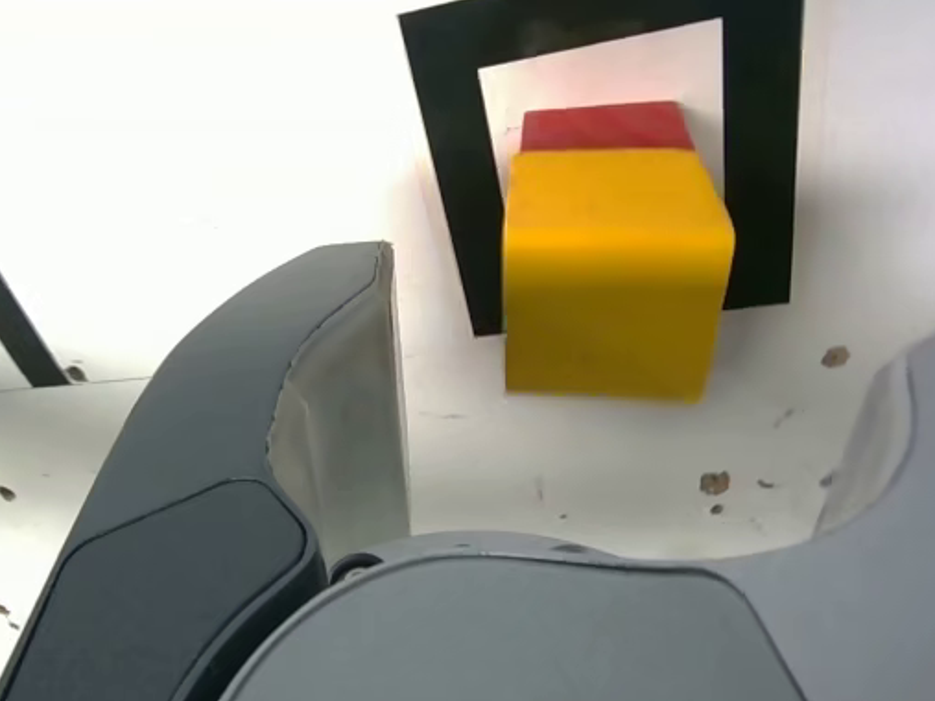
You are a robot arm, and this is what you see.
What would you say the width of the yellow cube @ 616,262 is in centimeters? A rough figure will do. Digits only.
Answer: 4
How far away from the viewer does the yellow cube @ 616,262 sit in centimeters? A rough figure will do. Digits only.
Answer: 13
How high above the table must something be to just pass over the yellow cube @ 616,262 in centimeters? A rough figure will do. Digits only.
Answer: 8
